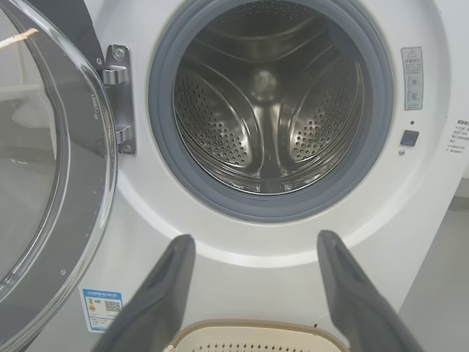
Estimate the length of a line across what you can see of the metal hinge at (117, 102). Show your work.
Actual size ~ 13.8 cm
Edge pixels: (114, 44), (121, 153)
Apparent size = sqrt((121 - 114)**2 + (153 - 44)**2) = 109 px
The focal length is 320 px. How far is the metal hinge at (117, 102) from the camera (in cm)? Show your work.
Depth = focal length * actual size / apparent size = 320 * 13.8 / 109 = 40.5 cm
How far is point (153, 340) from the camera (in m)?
0.075
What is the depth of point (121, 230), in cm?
48.7
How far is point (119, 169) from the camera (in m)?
0.461
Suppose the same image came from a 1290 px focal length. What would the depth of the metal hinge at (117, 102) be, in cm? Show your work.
Depth = focal length * actual size / apparent size = 1290 * 13.8 / 109 = 163.3 cm
